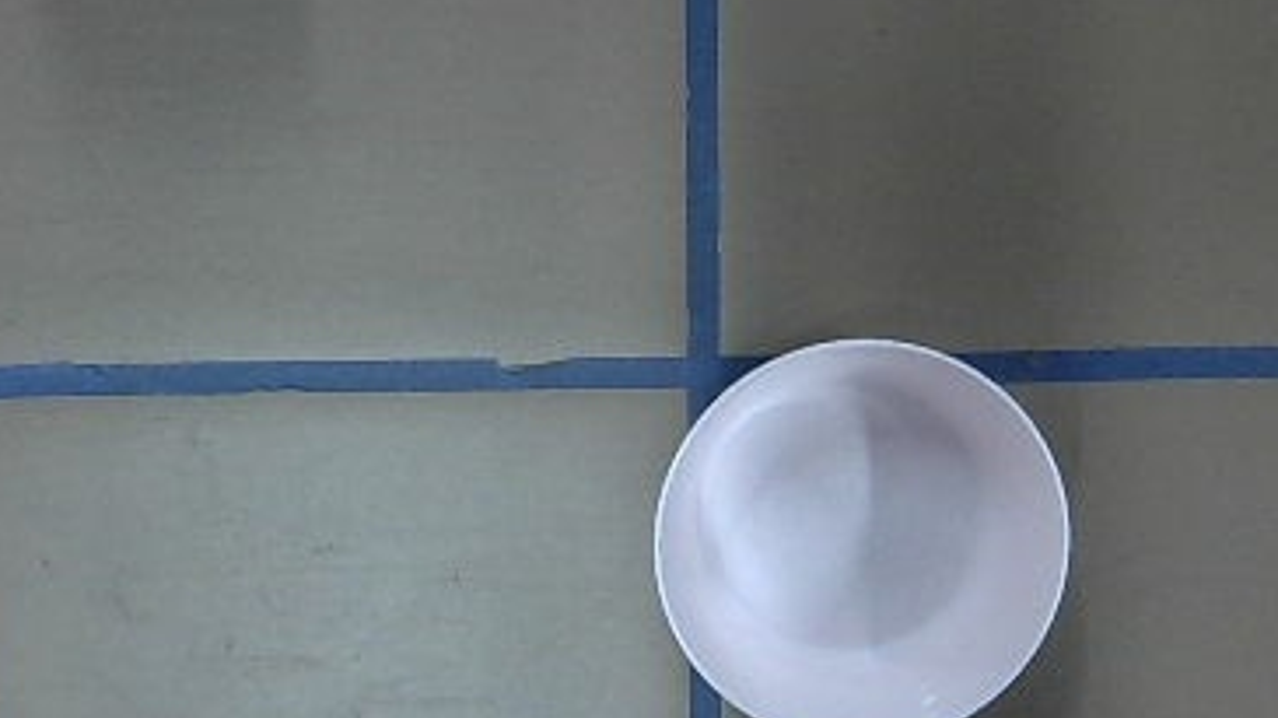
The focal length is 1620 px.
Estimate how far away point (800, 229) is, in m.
0.497
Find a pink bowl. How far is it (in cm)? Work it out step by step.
Pixel: (863, 541)
Opposite edges: (678, 636), (1047, 451)
Apparent size = √((1047 - 678)² + (636 - 451)²) = 413 px
Actual size ≈ 12.0 cm
Depth = focal length × actual size / apparent size = 1620 × 12.0 / 413 = 47.1 cm
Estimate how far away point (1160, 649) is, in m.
0.514
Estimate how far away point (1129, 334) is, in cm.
50.1
